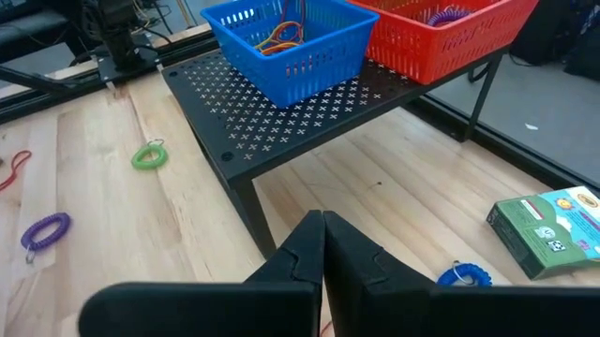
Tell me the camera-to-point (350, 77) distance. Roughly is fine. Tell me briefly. Somewhere near 29 centimetres.
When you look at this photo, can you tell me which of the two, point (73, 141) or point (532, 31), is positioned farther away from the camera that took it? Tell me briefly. Point (532, 31) is the more distant one.
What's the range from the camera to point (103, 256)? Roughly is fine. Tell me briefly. I'd estimate 35 centimetres.
